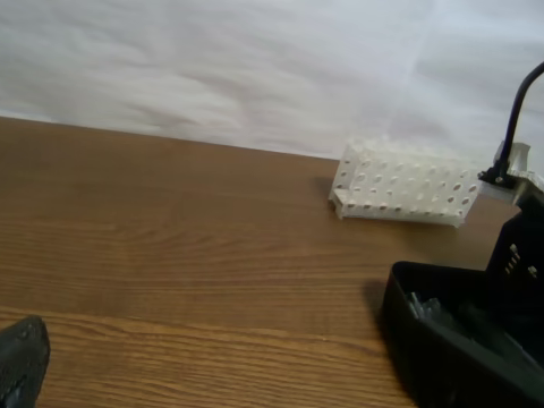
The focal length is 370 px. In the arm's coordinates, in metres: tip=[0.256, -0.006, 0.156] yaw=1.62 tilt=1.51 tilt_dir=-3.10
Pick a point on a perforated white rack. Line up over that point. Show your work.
Perforated white rack: at (399, 183)
Spot straight below the gripper: below the picture
Error right in the picture ≈ 0.214 m
Error up in the picture ≈ 0.361 m
Picture right, in the arm's axes = (cos(yaw), sin(yaw)) = (cos(1.62), sin(1.62)) = (-0.049, 0.999)
Picture up, in the arm's axes = (-sin(yaw), cos(yaw)) = (-0.999, -0.049)
Move = error right · picture right + error up · picture up = 0.214 · (-0.049, 0.999) + 0.361 · (-0.999, -0.049) = (-0.371, 0.196) m
Goal = tip + move = (0.256, -0.006) + (-0.371, 0.196) = (-0.115, 0.190) m
Length of the move = √((-0.371)² + 0.196²) = 0.420 m
Lined up before the move (within 0.02 m)? 0.420 ≥ 0.02, so no
